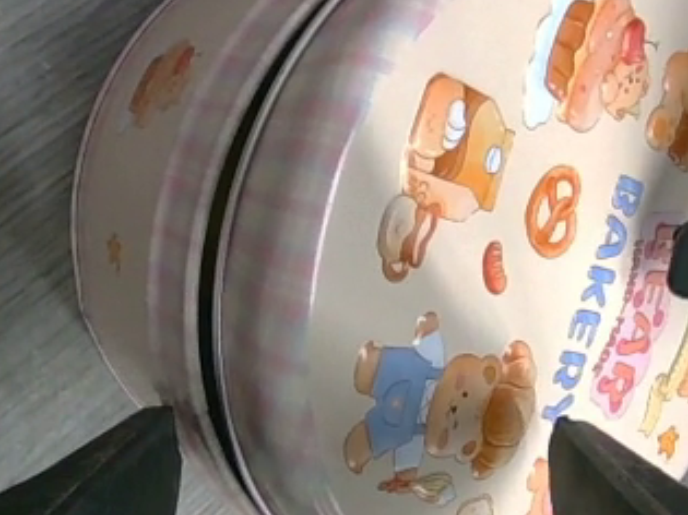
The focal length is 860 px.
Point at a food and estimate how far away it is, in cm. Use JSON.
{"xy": [551, 217], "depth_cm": 14.7}
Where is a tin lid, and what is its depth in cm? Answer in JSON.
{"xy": [488, 147], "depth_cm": 13.5}
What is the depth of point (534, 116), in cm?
14.0
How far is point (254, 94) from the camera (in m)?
0.129
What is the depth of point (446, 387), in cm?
14.2
